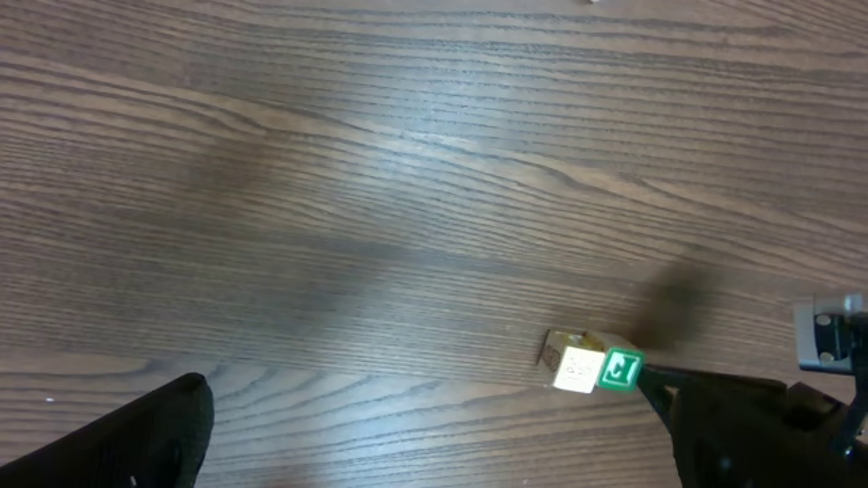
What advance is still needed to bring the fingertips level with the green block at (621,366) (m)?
roughly 0.163 m
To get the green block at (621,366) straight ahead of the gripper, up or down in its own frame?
down
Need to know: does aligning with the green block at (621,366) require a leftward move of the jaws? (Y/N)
N
